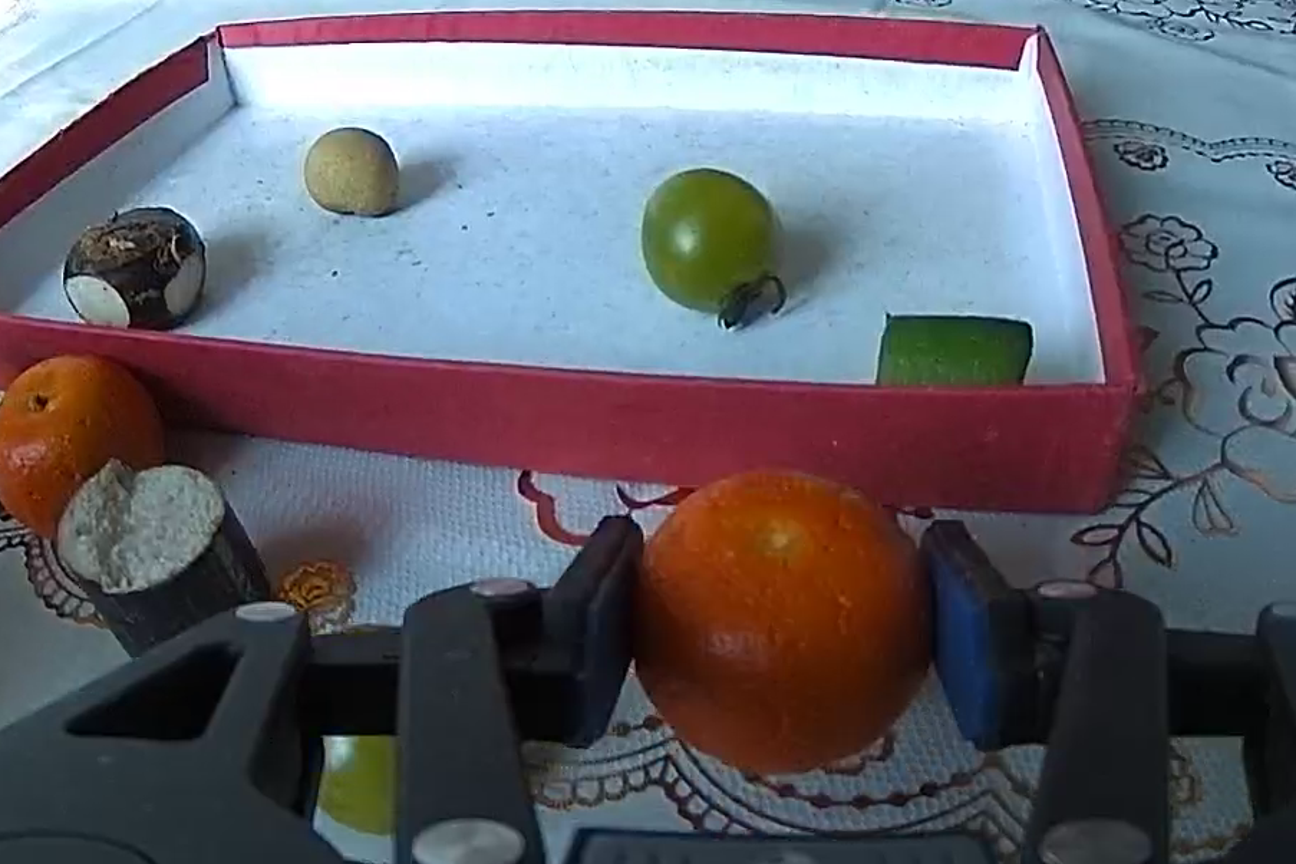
If this photo were printed as a transparency, would the green chunk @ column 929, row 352 appear on the right or left when viewed face-down?
Answer:
left
Dragging the green chunk to the left in the image: away from the centre or toward the centre?
Answer:
toward the centre
If the green tomato @ column 706, row 236 were picked up and set down right beside the orange @ column 785, row 637, would it have moved mostly away from the camera or toward the camera?
Answer:
toward the camera
